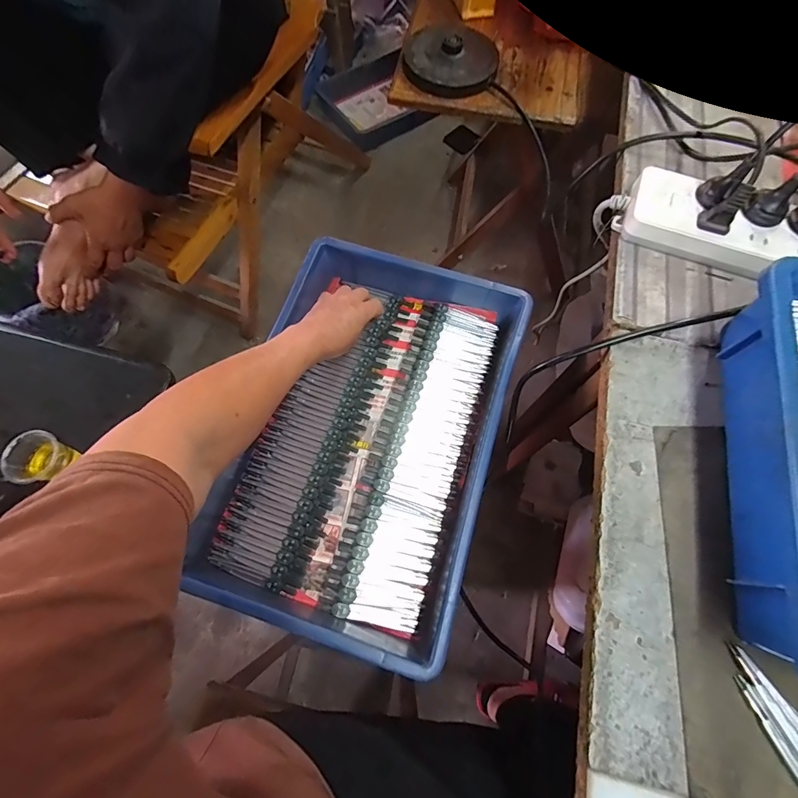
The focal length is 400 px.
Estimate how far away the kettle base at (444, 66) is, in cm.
61.6
